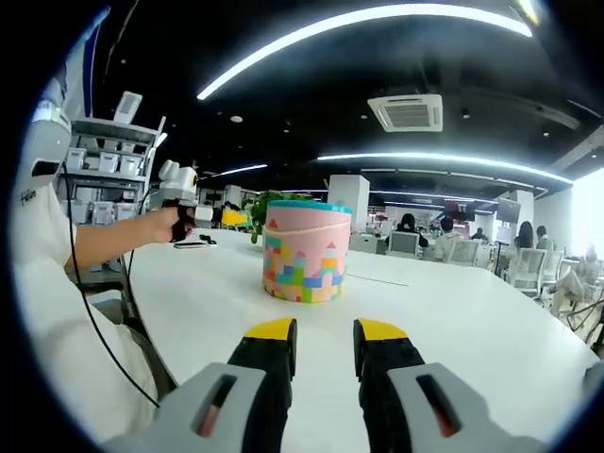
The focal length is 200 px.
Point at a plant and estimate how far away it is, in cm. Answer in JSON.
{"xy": [260, 203], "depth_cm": 83.0}
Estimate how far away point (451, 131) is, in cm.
246.6
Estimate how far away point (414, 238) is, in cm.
250.4
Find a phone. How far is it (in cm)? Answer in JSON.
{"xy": [185, 244], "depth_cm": 77.3}
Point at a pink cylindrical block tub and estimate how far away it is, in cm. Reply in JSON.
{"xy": [307, 233], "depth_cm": 37.7}
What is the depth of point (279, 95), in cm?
241.1
